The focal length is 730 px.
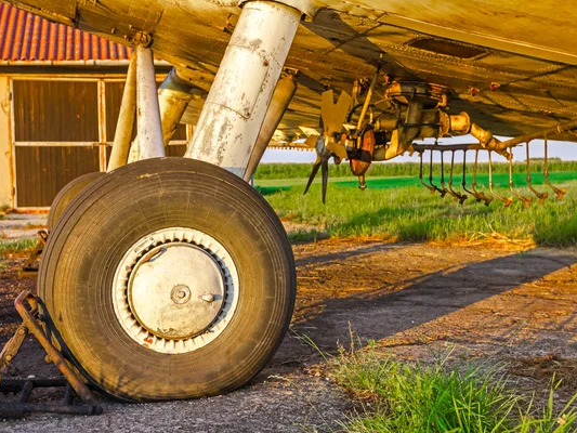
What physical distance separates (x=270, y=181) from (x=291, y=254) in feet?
114

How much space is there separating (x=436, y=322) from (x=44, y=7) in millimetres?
3262

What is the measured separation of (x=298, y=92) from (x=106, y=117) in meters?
11.1

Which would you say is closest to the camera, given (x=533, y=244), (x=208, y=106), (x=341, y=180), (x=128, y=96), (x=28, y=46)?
(x=208, y=106)

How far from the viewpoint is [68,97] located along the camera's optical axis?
1679 cm

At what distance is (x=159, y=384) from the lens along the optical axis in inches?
110

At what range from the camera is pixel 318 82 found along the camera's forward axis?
5.91 m

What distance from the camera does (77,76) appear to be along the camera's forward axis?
1679 cm

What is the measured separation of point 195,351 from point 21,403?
659 mm

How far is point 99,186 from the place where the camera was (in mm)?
2931

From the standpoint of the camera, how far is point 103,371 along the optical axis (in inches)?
109

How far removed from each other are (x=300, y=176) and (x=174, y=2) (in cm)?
3918

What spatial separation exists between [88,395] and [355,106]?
11.3ft

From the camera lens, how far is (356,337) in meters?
3.99

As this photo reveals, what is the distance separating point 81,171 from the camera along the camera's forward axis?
1689cm

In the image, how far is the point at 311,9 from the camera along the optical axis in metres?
3.57

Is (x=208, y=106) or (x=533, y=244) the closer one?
(x=208, y=106)

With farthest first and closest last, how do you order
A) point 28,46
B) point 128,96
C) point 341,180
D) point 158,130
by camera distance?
1. point 341,180
2. point 28,46
3. point 128,96
4. point 158,130

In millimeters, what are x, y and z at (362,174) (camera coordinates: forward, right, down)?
(5911, 592, -335)

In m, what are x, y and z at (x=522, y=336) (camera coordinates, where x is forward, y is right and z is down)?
(4.07, 1.30, 0.66)

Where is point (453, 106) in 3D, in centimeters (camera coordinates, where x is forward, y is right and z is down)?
(634, 142, -95)

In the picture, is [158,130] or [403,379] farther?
[158,130]

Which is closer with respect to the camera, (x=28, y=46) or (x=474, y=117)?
(x=474, y=117)
